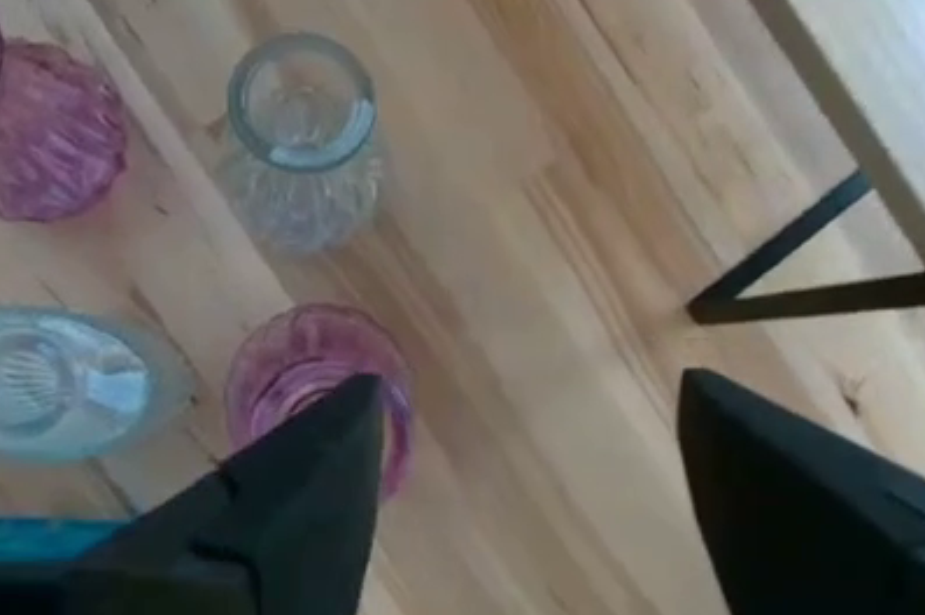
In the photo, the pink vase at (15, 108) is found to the left of the gripper.
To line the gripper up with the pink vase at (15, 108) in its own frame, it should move 13.8 cm left and 2.4 cm up.
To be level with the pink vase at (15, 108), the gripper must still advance 12.1 cm.
